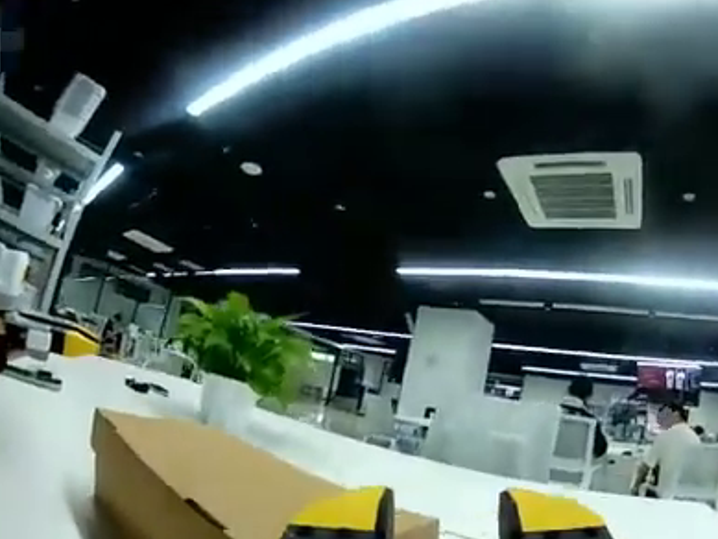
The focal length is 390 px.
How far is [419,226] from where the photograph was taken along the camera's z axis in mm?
3771

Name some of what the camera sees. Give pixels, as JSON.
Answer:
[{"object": "box", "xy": [226, 493]}]

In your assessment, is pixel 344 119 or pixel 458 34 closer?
pixel 458 34

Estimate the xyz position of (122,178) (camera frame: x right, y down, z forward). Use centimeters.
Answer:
(-307.1, -123.2, 421.3)

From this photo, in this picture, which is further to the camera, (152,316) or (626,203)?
(152,316)

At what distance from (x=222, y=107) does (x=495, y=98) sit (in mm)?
2080

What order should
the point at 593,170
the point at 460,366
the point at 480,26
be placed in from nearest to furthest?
the point at 480,26, the point at 593,170, the point at 460,366

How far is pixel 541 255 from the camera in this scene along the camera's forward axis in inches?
140.24

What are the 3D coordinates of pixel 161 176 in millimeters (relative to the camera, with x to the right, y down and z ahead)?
(-2339, -1124, 4033)

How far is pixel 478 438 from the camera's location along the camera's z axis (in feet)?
3.841

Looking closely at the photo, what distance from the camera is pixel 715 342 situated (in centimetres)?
373.8

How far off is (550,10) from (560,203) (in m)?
1.514

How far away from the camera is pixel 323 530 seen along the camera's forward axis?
0.078m

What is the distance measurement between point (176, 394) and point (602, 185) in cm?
264.4

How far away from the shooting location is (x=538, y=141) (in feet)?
7.393

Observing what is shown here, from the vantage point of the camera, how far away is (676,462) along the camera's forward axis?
155.8 cm

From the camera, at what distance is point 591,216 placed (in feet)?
8.272

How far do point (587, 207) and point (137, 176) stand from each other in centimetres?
475.9
